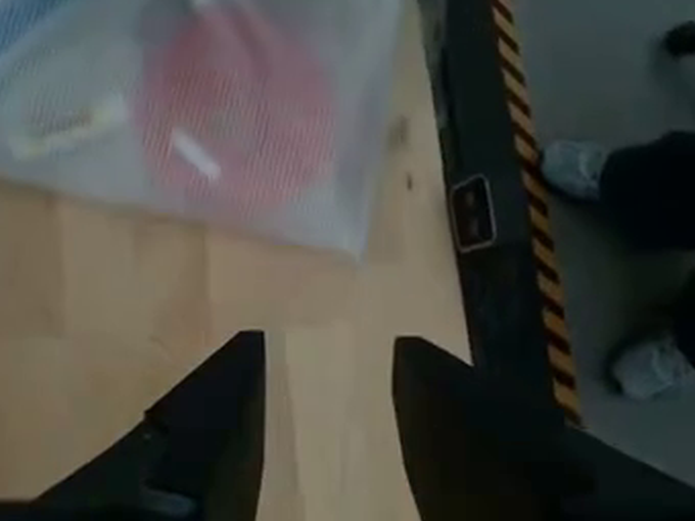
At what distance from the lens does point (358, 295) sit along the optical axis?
0.42 meters

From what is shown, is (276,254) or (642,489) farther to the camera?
(276,254)

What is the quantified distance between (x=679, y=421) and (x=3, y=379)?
1277 millimetres

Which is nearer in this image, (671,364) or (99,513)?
(99,513)

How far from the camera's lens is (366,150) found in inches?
16.97

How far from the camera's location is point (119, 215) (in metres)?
0.38

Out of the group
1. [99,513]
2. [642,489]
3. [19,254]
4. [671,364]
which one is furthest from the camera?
[671,364]

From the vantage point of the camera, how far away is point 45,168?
37.5 cm

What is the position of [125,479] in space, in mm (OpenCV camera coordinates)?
(-20, 20, 59)

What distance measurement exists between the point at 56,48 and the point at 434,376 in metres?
0.38

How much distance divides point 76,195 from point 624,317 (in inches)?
45.54

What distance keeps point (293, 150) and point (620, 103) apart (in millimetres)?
1115

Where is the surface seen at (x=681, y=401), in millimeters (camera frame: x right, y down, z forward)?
(622, 265, 1319)

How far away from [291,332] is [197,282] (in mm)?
64

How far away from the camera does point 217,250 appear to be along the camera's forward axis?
39.6 cm

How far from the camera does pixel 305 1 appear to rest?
0.44 metres

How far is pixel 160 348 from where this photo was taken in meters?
0.38

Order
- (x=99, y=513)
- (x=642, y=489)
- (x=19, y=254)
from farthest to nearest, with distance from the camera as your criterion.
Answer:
(x=19, y=254)
(x=642, y=489)
(x=99, y=513)

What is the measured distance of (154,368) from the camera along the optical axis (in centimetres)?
37.6

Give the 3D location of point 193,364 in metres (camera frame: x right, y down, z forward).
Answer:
(-0.091, 0.061, 0.382)

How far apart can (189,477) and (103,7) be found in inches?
16.06

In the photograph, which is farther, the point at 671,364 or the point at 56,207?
the point at 671,364

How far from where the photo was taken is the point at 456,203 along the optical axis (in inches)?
17.15
